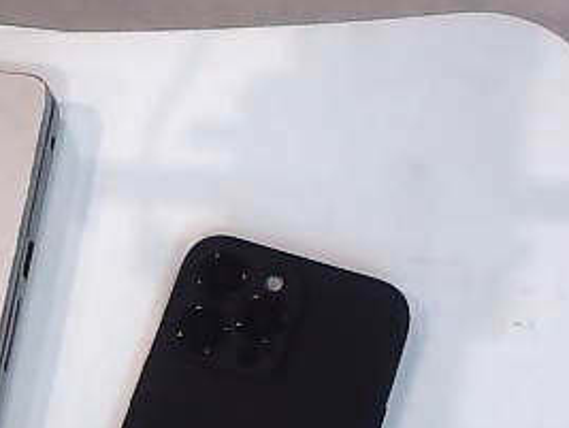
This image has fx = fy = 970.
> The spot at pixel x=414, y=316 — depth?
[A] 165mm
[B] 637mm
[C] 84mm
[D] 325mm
D
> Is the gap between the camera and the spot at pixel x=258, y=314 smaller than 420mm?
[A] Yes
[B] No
A
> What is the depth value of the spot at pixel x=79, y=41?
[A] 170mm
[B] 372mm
B
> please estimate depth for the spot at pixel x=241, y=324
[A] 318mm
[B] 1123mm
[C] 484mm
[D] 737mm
A
